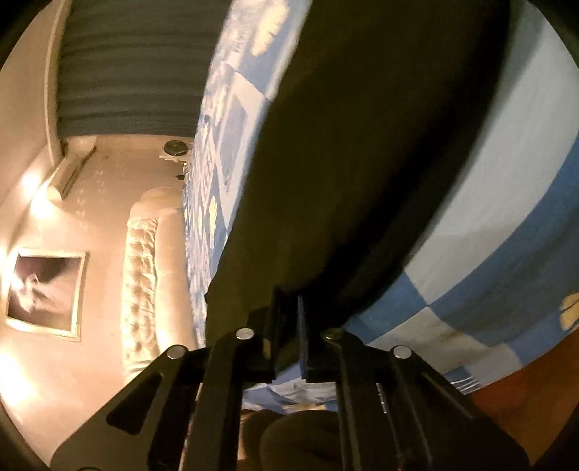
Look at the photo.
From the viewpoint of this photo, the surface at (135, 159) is 238 centimeters away.
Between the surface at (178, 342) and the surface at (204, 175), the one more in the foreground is the surface at (204, 175).
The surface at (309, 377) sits 7 centimeters from the camera.
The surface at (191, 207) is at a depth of 114 centimeters.
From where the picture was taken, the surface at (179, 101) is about 222 centimeters away.
